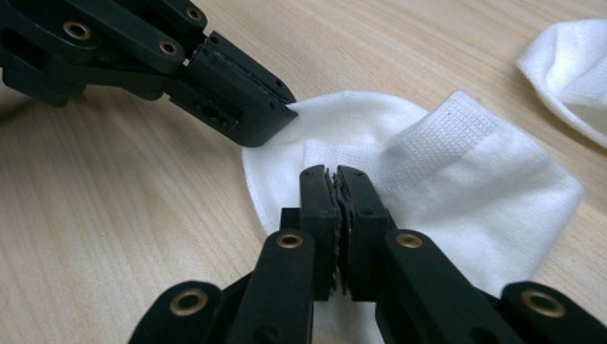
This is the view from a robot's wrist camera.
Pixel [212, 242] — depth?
Approximately 11.7 cm.
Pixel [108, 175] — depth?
Approximately 13.5 cm.
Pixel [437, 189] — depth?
Approximately 9.4 cm.
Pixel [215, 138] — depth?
Approximately 13.9 cm.
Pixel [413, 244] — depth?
Approximately 6.7 cm.
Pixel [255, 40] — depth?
Approximately 16.6 cm.
